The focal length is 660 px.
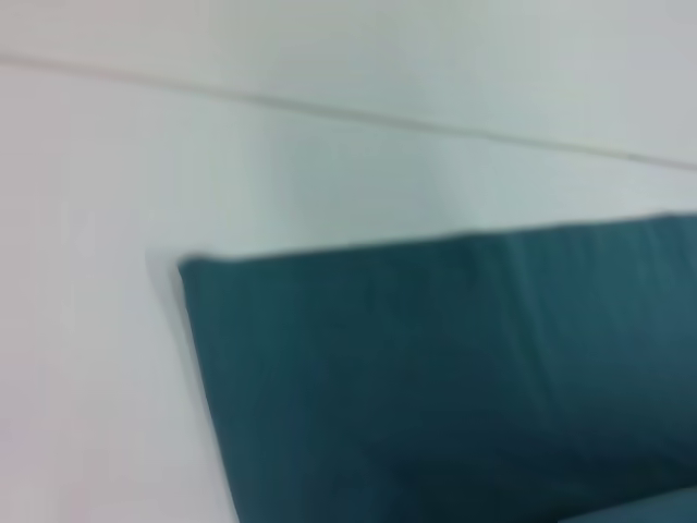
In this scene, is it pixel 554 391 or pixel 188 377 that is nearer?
pixel 188 377

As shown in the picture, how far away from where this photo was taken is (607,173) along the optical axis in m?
0.455

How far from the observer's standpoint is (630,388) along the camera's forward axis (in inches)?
14.63

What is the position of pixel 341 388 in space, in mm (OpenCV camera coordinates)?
(0, 52, 284)

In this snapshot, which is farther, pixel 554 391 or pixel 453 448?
pixel 554 391

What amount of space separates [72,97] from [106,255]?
77mm

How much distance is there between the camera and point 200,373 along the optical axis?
10.48 inches

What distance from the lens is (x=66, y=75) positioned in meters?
0.298

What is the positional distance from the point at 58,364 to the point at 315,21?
0.805ft

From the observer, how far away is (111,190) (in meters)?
0.284

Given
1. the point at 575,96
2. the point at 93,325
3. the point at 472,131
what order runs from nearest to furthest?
the point at 93,325 < the point at 472,131 < the point at 575,96

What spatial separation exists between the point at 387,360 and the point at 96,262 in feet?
0.434

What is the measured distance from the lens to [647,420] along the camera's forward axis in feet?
1.205

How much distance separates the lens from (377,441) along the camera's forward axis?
28.5cm

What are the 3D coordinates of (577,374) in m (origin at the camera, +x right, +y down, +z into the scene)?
(0.127, 0.058, 0.359)

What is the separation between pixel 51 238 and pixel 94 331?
1.65 inches

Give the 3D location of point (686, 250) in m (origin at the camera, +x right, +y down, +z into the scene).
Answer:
(0.231, -0.011, 0.450)

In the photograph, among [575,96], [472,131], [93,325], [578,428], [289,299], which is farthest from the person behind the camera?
[575,96]

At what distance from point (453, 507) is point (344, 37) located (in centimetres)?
26.5

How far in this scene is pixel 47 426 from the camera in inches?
9.25

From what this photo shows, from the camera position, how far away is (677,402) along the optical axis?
384 mm

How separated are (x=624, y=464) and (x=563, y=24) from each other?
0.334 m

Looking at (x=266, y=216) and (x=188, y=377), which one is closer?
(x=188, y=377)
